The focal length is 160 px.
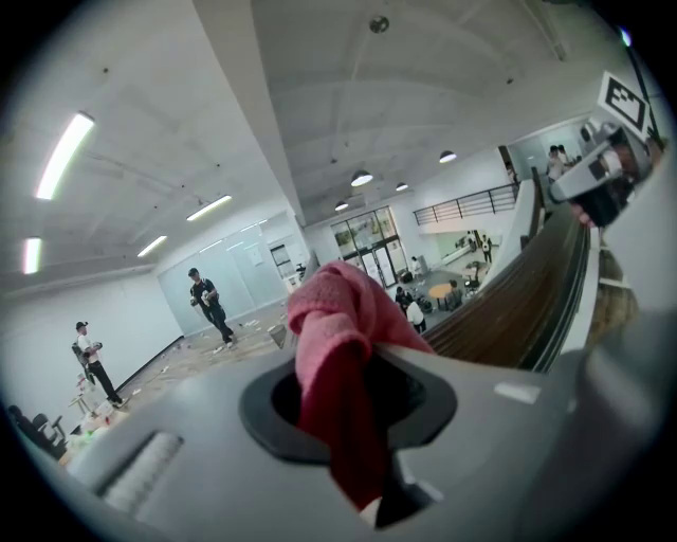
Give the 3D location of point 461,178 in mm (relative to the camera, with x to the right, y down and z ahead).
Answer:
(4600, -3169, 4722)

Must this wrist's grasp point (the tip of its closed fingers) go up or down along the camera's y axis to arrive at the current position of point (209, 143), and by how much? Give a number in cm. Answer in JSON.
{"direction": "up", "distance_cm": 220.4}

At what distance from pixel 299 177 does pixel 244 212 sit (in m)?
2.06

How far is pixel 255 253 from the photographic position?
416.6cm

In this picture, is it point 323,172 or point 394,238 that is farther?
point 394,238

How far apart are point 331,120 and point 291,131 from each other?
920 millimetres

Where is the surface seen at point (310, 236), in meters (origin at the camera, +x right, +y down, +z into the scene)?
(-1.382, -1.211, 7.350)

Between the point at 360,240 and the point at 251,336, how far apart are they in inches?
260.39

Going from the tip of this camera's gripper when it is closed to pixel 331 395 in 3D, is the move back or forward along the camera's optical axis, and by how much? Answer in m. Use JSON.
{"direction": "back", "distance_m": 0.030}

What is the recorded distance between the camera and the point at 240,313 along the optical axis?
13.727 ft

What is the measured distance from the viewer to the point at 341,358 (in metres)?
0.09

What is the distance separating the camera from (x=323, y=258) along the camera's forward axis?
7567 millimetres

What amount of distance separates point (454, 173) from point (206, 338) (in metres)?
9.80

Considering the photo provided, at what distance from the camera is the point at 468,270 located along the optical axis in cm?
581.4

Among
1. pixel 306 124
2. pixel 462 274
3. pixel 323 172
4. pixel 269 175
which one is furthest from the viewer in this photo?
pixel 462 274

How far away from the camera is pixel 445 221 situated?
20.568 feet

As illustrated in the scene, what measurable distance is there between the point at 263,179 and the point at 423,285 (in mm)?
7995

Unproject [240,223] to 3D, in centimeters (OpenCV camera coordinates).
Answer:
(-283.8, -109.8, 406.2)

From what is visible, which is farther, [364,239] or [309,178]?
[364,239]

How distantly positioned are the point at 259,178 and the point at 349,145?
106.70 inches

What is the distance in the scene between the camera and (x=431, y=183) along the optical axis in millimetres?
6305

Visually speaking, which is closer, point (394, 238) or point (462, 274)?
point (462, 274)

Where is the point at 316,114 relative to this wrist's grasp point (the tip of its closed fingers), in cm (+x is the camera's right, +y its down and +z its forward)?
(-47.5, -304.8, 241.2)

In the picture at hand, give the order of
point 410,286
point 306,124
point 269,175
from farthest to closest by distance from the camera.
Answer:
point 410,286 → point 269,175 → point 306,124

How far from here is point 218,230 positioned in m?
3.92

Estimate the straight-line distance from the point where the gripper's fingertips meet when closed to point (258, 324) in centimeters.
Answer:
370.7

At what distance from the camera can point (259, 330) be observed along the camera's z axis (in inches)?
108.68
